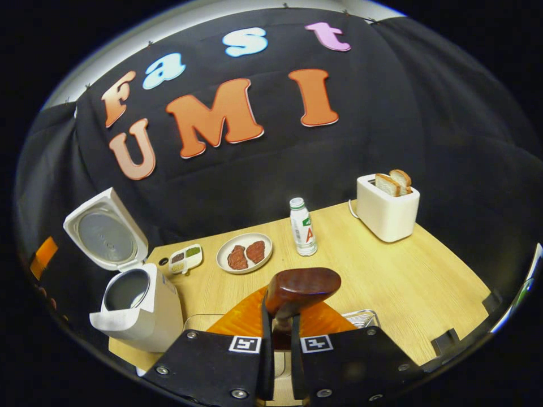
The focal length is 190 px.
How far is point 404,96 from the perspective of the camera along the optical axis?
55.9 cm

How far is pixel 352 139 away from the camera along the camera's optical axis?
69.7 cm

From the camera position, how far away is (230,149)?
0.714 metres

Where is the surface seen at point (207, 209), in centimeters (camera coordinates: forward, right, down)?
(83.7, -30.7, 3.1)

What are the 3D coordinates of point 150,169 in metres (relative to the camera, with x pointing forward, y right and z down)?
(0.730, -0.588, -0.190)

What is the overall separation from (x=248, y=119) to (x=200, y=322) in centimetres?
80.2

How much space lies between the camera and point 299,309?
0.080 m

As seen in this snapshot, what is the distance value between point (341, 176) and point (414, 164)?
44.6cm

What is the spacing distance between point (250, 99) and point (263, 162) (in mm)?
311

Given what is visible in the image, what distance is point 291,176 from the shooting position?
77.4 cm

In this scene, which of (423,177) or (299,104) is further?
(423,177)

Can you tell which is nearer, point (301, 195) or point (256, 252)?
point (256, 252)

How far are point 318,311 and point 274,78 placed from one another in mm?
808

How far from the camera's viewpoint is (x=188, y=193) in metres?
0.797

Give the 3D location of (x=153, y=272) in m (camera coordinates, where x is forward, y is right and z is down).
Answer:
(0.387, -0.322, 0.207)

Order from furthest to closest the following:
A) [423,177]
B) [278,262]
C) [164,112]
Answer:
[423,177] > [164,112] > [278,262]

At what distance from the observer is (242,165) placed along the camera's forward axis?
747 millimetres

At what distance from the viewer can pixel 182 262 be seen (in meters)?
0.651

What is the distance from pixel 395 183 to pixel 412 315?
15.09 inches

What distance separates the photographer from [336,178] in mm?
780

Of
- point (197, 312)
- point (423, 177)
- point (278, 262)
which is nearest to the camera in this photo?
point (197, 312)

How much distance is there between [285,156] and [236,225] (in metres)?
0.437

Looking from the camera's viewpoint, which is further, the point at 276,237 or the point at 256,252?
the point at 276,237
